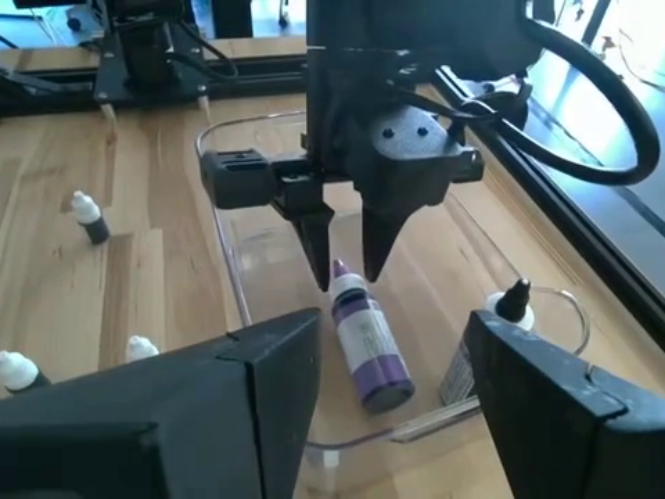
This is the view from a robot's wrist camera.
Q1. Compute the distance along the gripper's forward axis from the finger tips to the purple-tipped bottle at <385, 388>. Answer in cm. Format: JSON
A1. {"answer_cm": 12.6}

